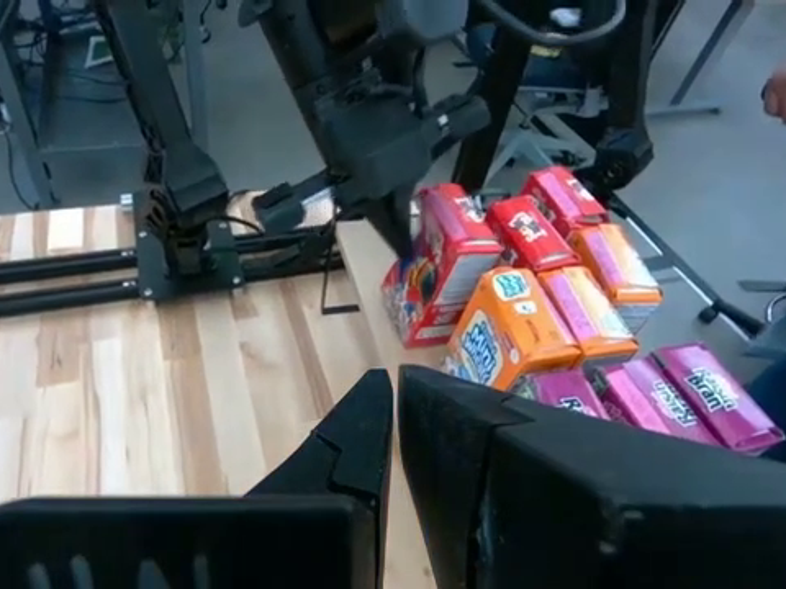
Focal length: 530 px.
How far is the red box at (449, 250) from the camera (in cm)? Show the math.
Physical size ≈ 13.6 cm
Edge pixels: (411, 345), (470, 198)
Size in the image = √((470 - 411)² + (345 - 198)²) = 158 px
Distance = focal length · physical size / size in the image = 530 · 13.6 / 158 = 45.6 cm
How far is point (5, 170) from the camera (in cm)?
216.2
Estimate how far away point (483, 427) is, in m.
0.069
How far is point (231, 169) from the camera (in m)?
2.282
